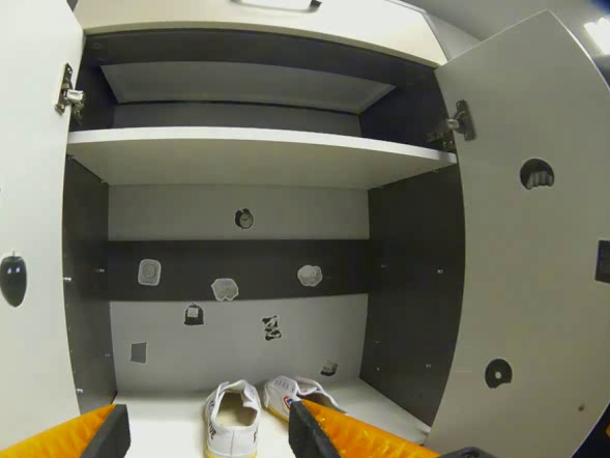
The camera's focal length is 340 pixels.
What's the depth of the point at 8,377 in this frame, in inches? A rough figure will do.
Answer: 5
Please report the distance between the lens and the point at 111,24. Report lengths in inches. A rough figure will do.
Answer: 10
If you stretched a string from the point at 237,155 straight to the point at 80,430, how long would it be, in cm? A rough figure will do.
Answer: 36
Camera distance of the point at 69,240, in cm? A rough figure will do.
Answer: 29
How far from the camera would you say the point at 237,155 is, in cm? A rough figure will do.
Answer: 39
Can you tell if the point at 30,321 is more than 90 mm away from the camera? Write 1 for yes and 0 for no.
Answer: 1
